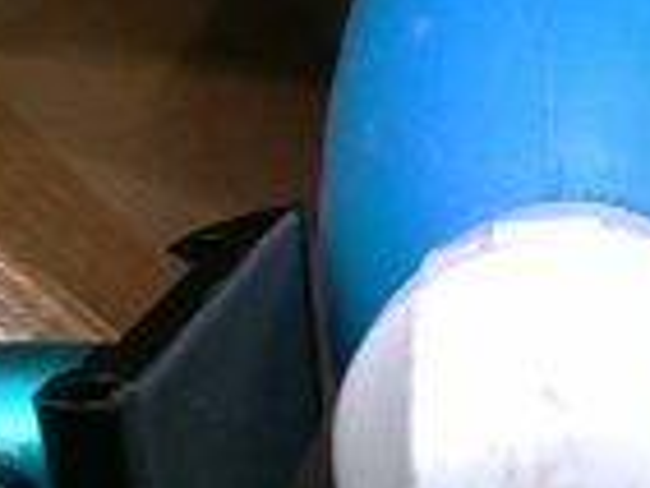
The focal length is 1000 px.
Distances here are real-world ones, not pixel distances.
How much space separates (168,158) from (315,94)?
78 mm

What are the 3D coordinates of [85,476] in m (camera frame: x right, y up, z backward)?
(-0.015, -0.016, -0.073)

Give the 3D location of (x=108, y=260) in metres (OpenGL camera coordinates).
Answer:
(-0.024, -0.002, -0.127)

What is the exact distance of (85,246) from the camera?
126 mm

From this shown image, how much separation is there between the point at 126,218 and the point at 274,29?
0.113 metres

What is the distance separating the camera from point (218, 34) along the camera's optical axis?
0.211 m

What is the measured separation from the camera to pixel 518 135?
0.319ft

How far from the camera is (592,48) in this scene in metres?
0.093

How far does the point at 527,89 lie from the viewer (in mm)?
99

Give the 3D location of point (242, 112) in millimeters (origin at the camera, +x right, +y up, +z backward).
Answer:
(-14, 24, -189)

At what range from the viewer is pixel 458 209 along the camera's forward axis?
98 millimetres

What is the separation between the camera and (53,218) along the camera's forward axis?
0.412 ft

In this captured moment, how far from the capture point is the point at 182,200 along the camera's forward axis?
0.150 meters

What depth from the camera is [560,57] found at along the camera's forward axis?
0.098 metres
